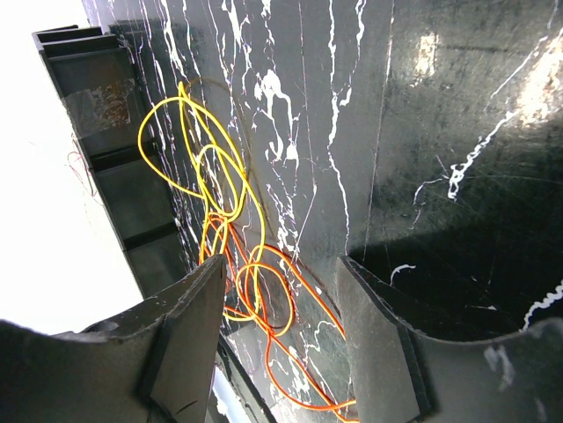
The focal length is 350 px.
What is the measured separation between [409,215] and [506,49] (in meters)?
0.05

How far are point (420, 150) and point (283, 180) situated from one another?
0.275 feet

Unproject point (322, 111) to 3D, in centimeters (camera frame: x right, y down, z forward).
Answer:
(1.4, -3.8, 12.6)

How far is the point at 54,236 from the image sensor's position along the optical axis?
698mm

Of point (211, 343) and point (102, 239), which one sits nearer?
point (211, 343)

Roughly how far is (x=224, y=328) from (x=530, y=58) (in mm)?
452

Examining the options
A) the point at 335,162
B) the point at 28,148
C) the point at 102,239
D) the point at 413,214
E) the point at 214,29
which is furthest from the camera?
the point at 102,239

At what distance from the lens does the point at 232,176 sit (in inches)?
8.98

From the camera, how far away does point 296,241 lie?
0.597 ft

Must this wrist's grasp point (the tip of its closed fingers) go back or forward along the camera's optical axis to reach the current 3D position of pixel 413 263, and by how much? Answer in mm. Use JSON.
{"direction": "back", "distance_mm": 35}

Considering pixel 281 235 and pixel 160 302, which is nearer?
pixel 160 302

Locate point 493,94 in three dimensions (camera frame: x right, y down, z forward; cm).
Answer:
(4.5, -2.6, 7.4)

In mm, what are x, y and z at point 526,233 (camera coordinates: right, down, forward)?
(56, 4, 79)

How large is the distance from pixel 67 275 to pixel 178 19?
28.63 inches

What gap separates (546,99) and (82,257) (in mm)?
855

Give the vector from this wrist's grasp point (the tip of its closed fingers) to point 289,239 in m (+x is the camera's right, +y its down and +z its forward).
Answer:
(0.004, -0.006, 0.040)

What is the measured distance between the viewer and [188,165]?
12.37 inches

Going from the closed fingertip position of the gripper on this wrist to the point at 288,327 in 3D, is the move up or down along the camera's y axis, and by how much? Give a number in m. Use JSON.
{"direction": "down", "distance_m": 0.057}

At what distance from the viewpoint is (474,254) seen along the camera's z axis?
9.3 cm

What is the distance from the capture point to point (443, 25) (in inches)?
3.07

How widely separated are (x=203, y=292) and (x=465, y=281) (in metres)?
0.08

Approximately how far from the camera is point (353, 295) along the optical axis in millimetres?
114

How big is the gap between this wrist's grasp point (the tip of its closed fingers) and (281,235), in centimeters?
4.7

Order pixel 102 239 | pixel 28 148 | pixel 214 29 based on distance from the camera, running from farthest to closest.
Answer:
pixel 102 239
pixel 28 148
pixel 214 29

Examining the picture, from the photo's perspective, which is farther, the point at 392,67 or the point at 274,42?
the point at 274,42

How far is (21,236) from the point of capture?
0.66 metres

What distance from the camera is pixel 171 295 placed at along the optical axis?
0.10 metres
